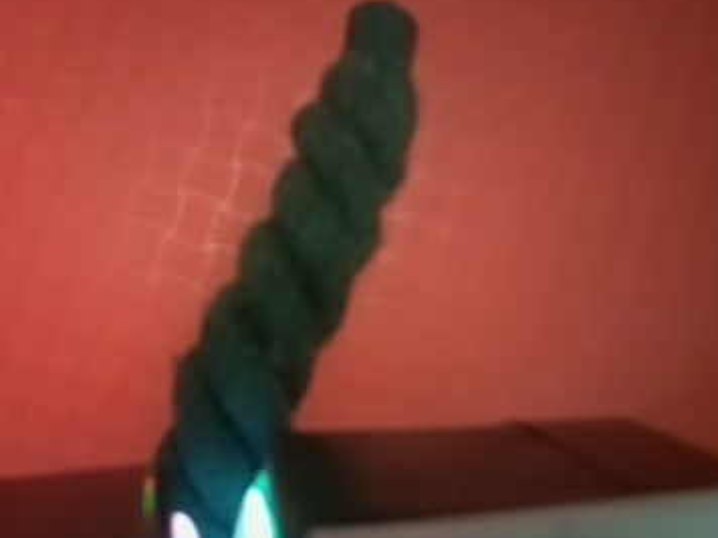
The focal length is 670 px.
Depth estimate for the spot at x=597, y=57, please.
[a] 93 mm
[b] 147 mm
b
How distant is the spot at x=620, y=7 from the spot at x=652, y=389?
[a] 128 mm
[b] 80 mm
b
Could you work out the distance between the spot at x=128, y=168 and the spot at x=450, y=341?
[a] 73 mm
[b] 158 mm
a
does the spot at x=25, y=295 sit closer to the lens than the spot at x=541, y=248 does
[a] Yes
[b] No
a
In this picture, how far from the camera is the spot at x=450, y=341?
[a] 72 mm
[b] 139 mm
b
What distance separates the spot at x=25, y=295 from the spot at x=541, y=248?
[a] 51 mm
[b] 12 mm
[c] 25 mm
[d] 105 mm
d
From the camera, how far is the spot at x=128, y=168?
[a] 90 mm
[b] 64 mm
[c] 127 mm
c
